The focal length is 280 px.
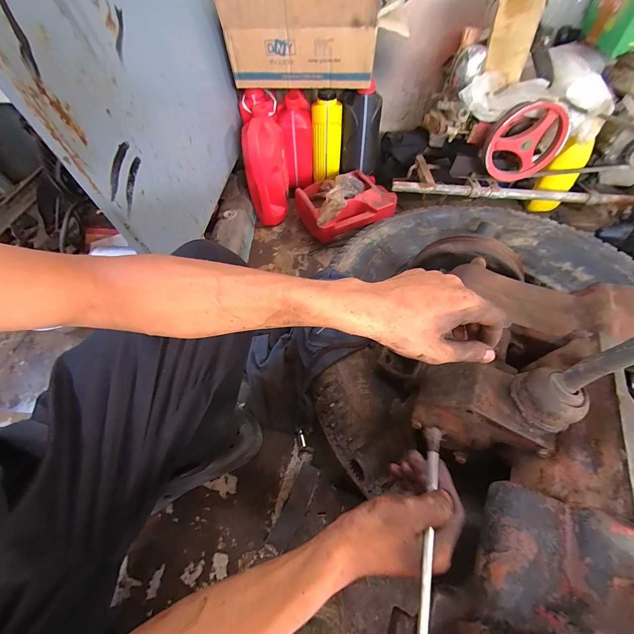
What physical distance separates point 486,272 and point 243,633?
0.536m

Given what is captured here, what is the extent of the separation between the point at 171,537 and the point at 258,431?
0.767 ft

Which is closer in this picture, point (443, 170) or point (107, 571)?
point (107, 571)

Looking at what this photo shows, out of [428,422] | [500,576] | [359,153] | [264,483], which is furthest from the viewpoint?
[359,153]

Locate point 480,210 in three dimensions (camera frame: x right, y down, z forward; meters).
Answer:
(0.394, -0.258, 0.667)

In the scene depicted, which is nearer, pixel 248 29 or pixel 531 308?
pixel 531 308

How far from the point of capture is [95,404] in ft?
1.030

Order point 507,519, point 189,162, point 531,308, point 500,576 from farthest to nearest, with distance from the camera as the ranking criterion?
point 189,162 > point 531,308 > point 507,519 > point 500,576

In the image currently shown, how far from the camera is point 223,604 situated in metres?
0.235

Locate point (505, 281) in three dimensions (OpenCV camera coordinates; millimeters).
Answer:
(309, -58, 454)

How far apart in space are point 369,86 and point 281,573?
0.971 m

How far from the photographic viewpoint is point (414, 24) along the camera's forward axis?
76.9 cm

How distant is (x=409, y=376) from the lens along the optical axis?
45.6 centimetres

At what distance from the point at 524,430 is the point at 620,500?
3.14 inches

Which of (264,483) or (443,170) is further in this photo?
(443,170)

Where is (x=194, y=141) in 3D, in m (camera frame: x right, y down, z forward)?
(-0.272, -0.390, 0.615)

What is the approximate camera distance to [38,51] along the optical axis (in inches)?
12.57

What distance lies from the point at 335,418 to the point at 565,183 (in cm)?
98.5

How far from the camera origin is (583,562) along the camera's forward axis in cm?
21.9

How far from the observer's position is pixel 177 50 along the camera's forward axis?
0.792 m

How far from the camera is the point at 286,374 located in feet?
1.850

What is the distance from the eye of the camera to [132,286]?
0.231 meters

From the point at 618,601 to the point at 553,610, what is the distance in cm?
4.3
